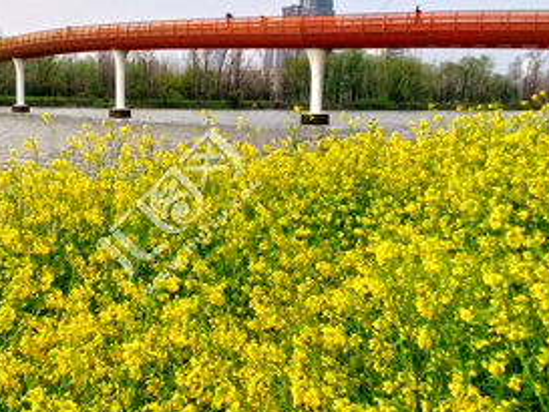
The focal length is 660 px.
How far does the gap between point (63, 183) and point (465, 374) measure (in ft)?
16.0

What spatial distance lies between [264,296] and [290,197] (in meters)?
2.81

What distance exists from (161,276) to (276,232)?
59.6 inches

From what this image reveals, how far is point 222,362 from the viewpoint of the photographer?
339 centimetres

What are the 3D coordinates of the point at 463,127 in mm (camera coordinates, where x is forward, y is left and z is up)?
(10314, -2735, 1156)

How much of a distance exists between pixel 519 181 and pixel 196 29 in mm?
35712

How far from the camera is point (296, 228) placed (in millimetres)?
6534

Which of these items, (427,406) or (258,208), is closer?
(427,406)

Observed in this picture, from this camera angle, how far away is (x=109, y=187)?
7.26m

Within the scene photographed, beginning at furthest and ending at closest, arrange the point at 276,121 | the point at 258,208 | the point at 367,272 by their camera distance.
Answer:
the point at 276,121
the point at 258,208
the point at 367,272

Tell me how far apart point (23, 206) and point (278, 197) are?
2.93 m

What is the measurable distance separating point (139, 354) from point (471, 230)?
130 inches

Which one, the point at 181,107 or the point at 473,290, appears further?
the point at 181,107

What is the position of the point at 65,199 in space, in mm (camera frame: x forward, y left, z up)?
(6657, 2176, 63)

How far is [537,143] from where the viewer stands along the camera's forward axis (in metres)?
8.74

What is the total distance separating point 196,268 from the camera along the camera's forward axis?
5005 mm

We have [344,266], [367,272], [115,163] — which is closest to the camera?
[367,272]

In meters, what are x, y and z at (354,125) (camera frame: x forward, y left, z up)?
(10.47, -1.19, 1.23)

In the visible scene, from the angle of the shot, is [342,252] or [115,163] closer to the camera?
[342,252]

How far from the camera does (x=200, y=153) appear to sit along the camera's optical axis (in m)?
9.69

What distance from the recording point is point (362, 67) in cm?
7607

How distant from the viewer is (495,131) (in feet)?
33.4

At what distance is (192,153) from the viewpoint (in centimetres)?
946
